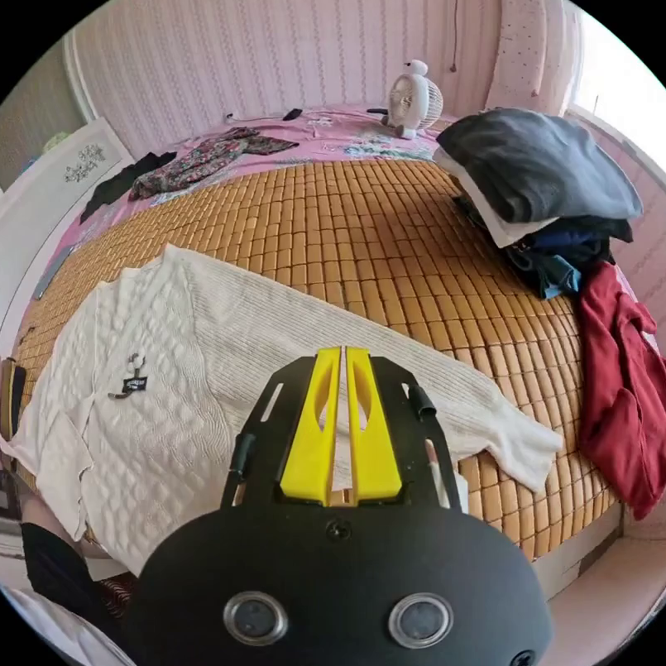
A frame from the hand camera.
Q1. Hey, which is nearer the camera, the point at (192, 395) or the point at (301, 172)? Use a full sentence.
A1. Of the point at (192, 395) and the point at (301, 172), nearest the camera position is the point at (192, 395).

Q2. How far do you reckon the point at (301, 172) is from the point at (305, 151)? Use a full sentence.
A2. A string stretched from the point at (301, 172) to the point at (305, 151) would measure 6.9 inches.

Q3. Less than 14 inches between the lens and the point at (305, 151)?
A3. no

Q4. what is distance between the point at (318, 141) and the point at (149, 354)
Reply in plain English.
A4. Straight-line distance, the point at (318, 141) to the point at (149, 354): 32.5 inches.

